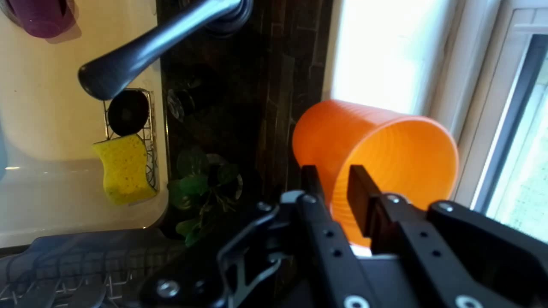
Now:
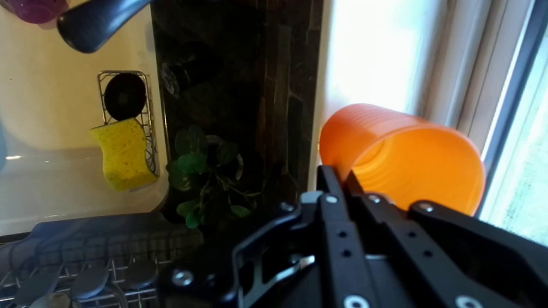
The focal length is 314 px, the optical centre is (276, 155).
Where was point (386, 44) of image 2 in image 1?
[386, 87]
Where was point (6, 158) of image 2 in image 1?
[6, 168]
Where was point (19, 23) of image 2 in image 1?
[27, 37]
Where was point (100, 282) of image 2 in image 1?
[97, 298]
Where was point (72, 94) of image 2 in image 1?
[75, 106]
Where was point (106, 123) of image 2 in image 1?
[108, 138]
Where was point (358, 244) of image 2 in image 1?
on the gripper
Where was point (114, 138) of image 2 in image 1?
[115, 154]
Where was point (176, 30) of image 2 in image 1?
[182, 52]
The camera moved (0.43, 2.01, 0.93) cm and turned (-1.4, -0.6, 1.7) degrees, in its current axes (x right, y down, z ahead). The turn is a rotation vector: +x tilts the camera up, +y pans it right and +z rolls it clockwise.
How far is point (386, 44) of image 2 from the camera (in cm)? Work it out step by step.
Match in image 1: (386, 87)
Lens distortion: small
Corrected for the turn = (386, 87) rotated by (1.4, 0.6, -1.7) degrees = (388, 75)
Disparity in y = 75 - 44 = 31 px
Pixels from centre = 75 - 155 = -80 px
Depth = (focal length * move down - pixels from centre * move ahead) / disparity = (314 * 2.01 - (-80) * 0.93) / 31 = (631.14 - (-74.4)) / 31 = 705.54 / 31 = 22.8 cm
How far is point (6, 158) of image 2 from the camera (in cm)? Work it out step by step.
Match in image 1: (6, 168)
Lens distortion: small
Corrected for the turn = (6, 168) rotated by (1.4, 0.6, -1.7) degrees = (12, 168)
Disparity in y = 168 - 158 = 10 px
Pixels from centre = 168 - 155 = 13 px
Depth = (focal length * move down - pixels from centre * move ahead) / disparity = (314 * 2.01 - 13 * 0.93) / 10 = (631.14 - 12.09) / 10 = 619.05 / 10 = 61.9 cm
